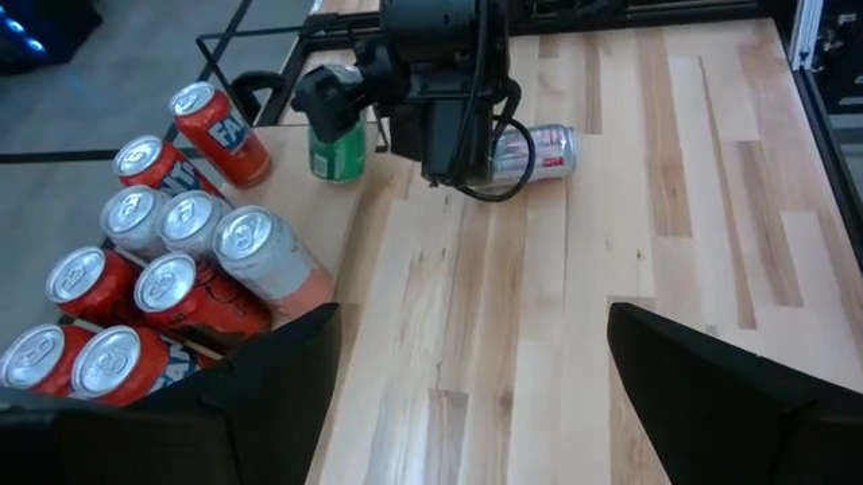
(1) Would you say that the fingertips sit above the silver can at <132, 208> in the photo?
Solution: no
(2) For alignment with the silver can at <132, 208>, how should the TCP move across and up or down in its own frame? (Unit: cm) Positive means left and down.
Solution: [+29.7, +5.1]
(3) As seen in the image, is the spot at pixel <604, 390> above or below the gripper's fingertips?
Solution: below
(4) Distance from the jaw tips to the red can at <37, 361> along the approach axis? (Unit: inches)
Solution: 7.4
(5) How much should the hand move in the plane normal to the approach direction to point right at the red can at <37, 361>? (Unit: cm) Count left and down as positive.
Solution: [+32.2, +14.5]
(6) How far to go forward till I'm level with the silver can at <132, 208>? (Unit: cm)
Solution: 29.8
